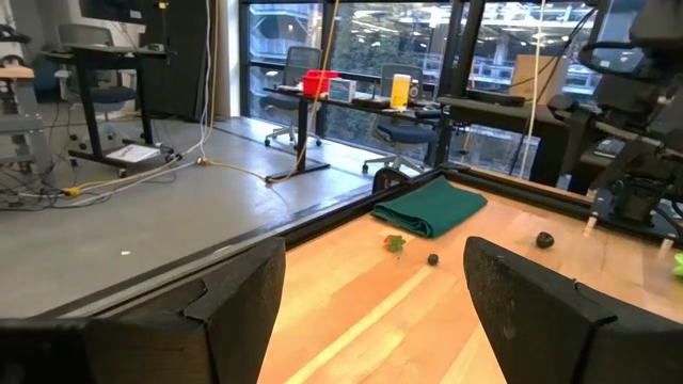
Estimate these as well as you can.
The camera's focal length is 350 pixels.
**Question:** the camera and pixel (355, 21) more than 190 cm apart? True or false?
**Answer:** True.

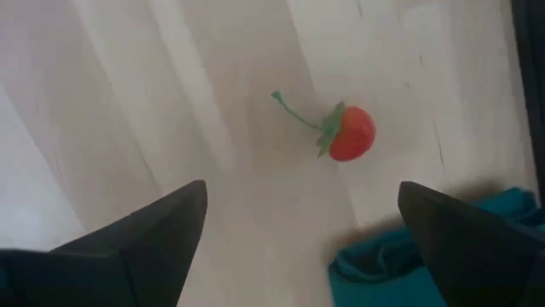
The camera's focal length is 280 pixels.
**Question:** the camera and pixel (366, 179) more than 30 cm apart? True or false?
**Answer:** False.

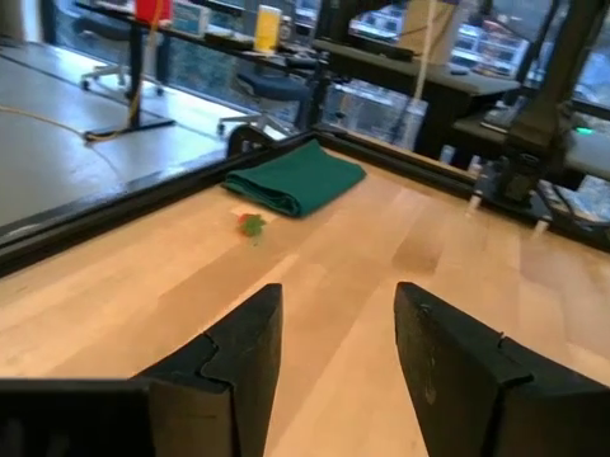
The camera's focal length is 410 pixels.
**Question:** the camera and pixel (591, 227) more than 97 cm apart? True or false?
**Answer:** False.

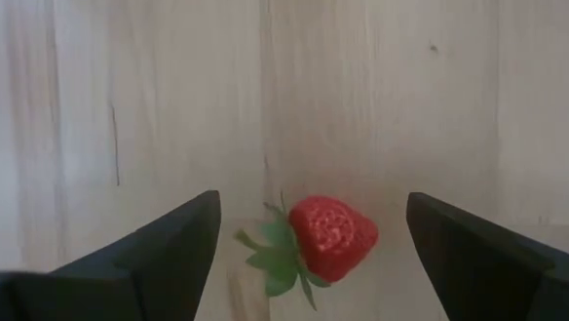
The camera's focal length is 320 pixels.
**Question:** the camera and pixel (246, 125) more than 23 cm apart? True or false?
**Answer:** False.

